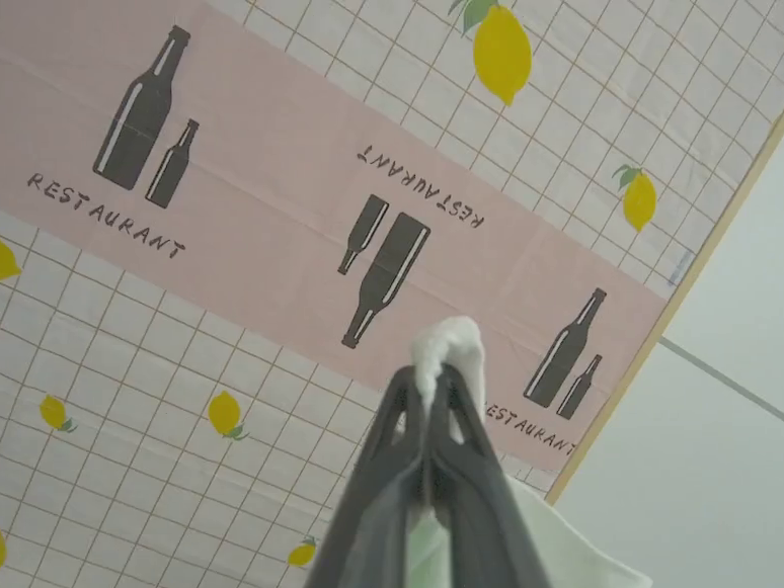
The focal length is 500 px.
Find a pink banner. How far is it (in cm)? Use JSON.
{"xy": [11, 99], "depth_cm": 54.3}
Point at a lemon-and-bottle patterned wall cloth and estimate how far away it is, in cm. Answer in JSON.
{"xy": [120, 251], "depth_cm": 59.2}
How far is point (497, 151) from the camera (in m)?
0.627
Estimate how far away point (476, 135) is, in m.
0.619
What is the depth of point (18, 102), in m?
0.545
